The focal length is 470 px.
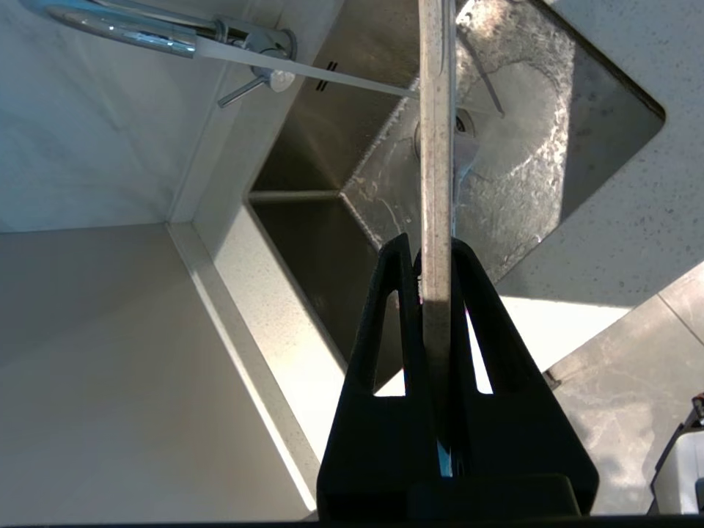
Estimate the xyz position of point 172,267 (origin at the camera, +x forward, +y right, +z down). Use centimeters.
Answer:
(94.5, -35.0, 0.6)

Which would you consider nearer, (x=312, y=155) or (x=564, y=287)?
(x=564, y=287)

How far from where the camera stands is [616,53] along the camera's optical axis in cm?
37.9

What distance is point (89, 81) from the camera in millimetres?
632

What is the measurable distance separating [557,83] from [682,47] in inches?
11.71

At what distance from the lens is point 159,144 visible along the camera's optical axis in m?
0.764

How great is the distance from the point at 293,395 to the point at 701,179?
2.195 ft

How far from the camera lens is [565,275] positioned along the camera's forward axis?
0.421 m

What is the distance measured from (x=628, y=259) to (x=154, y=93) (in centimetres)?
64.8

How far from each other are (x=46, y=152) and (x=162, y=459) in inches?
18.78

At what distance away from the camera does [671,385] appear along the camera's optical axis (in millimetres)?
1051

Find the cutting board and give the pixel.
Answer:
(435, 147)

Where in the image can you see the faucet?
(128, 22)

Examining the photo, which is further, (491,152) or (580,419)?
(580,419)

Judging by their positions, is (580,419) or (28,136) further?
(580,419)

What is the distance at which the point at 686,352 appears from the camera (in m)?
1.021

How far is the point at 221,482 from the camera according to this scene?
73.9 cm

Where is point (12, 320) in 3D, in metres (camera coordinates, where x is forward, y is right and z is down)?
(0.749, -0.521, 0.087)

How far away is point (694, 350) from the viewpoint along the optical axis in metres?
1.008
